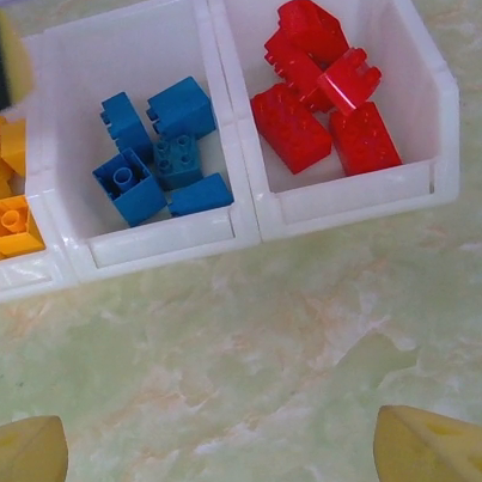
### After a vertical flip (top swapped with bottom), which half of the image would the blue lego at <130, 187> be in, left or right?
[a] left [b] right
a

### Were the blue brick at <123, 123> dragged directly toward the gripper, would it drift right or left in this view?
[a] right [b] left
a

